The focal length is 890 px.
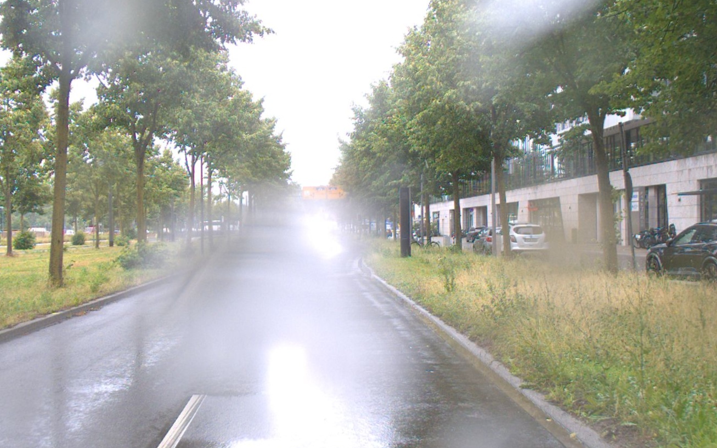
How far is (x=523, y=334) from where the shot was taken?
1050 centimetres

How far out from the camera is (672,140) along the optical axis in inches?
490

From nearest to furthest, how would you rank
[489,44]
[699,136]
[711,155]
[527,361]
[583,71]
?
1. [527,361]
2. [699,136]
3. [583,71]
4. [489,44]
5. [711,155]

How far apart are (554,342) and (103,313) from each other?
29.8 feet

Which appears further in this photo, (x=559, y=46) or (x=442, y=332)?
(x=559, y=46)

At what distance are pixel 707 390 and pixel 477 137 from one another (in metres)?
23.6

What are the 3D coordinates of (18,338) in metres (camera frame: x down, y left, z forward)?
(1.44, 4.51, 11.65)

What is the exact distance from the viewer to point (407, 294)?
756 inches

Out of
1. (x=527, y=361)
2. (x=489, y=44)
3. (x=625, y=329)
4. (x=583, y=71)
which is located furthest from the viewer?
(x=489, y=44)

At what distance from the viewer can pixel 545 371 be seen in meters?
8.63

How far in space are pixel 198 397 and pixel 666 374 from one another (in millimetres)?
3907

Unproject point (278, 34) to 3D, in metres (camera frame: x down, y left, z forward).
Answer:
(-4.00, 1.78, 19.56)

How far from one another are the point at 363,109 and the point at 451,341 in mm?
34780

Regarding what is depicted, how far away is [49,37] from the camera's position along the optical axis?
21318mm

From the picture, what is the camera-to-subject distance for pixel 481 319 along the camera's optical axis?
1206cm

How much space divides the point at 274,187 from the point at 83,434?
7359 centimetres

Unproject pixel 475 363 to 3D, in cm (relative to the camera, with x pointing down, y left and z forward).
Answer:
(187, -164, 1248)

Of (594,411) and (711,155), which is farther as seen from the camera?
(711,155)

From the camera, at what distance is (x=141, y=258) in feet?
91.5

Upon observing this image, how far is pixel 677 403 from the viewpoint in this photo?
5926 mm

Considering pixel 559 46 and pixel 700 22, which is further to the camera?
pixel 559 46

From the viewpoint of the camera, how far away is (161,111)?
3091cm

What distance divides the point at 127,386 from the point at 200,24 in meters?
11.8
